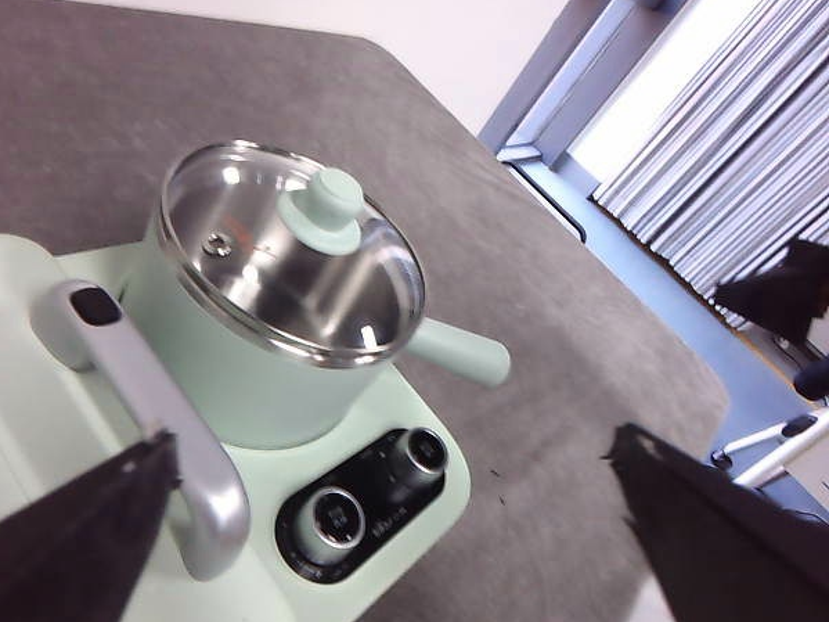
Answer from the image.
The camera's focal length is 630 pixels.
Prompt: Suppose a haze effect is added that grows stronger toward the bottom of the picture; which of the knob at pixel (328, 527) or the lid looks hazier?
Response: the knob

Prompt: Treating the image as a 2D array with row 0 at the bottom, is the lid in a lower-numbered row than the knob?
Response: no

